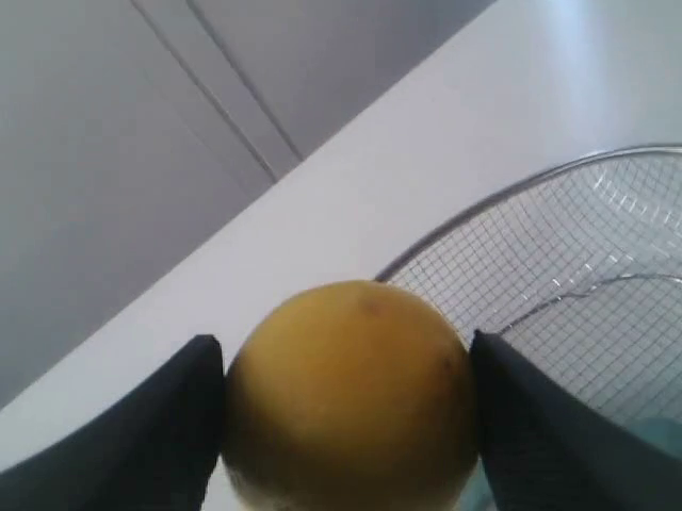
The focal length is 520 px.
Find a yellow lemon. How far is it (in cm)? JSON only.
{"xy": [352, 399], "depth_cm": 9.6}
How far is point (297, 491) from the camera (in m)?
0.094
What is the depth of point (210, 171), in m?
0.767
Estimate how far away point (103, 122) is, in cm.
66.9
